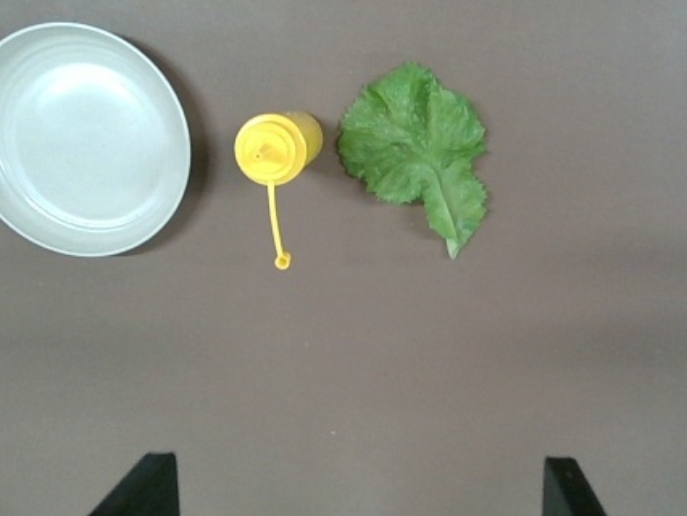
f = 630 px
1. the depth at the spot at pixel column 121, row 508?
12.9 cm
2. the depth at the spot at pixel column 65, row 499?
67.9 cm
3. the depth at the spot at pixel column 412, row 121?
52.8 cm
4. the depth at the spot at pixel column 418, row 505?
63.7 cm
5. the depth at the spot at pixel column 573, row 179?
53.7 cm
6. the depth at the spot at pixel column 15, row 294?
62.5 cm
